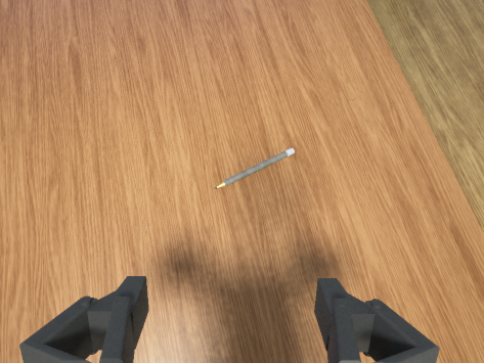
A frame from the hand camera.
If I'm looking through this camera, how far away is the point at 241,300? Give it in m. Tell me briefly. The z-distance from the camera to the point at 241,300 is 0.354 m.
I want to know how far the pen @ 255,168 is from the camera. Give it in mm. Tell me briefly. The distance between the lens and the pen @ 255,168 is 399 mm.
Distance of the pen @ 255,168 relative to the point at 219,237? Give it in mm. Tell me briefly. As the crow flies, the point at 219,237 to the pen @ 255,168 is 86 mm.
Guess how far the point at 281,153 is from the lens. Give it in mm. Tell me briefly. The distance from the camera to the point at 281,153 is 407 mm.
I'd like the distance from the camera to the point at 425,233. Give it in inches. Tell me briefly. The camera sees the point at 425,233 at a depth of 15.3 in.
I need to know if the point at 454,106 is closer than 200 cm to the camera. yes
